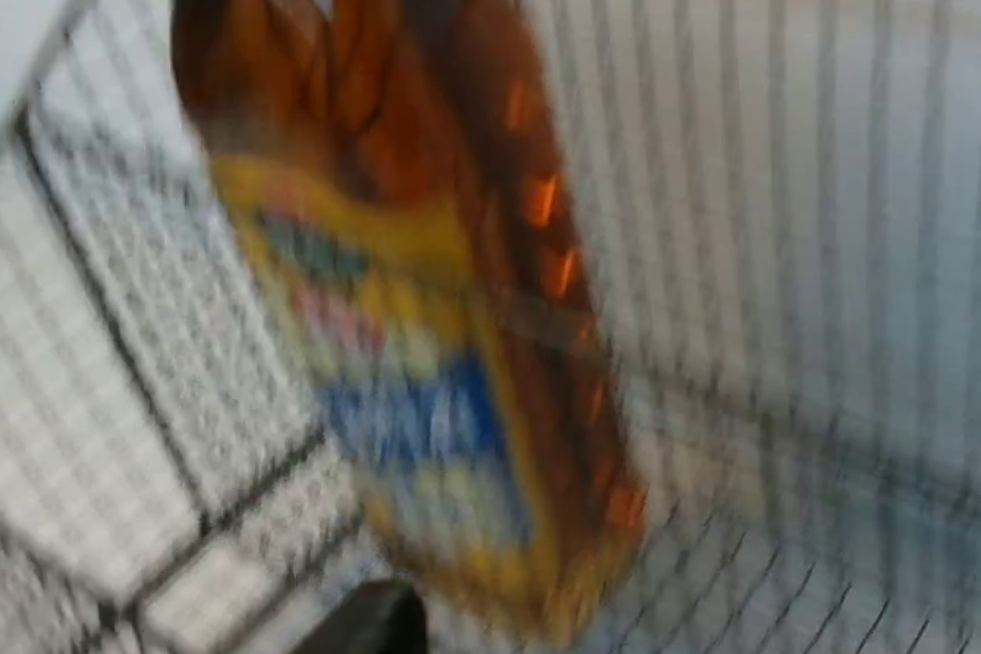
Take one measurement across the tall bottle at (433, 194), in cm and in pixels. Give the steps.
Physical span ≈ 8.2 cm
Edges: (252, 268), (557, 144)
Span in the image = √((557 − 252)² + (268 − 144)²) = 329 px
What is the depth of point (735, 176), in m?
0.427
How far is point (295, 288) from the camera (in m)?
0.332
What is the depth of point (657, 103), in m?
0.432
